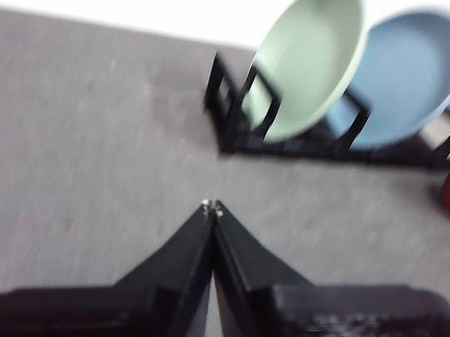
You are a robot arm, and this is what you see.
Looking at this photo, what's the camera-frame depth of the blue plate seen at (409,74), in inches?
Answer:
Approximately 19.1 inches.
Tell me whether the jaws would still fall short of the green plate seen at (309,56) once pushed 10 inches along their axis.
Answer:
yep
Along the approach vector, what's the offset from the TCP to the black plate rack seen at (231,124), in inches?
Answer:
It's 11.6 inches.
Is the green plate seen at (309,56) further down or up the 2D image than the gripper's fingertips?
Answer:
The green plate seen at (309,56) is further up in the 2D image.
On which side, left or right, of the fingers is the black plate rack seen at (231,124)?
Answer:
From what I can see, right.
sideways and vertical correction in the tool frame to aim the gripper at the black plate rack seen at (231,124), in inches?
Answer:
It's 0.9 inches right and 2.6 inches down in the gripper's frame.
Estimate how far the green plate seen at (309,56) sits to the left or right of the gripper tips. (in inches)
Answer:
Roughly 4.8 inches right.
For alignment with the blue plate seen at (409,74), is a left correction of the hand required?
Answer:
nope
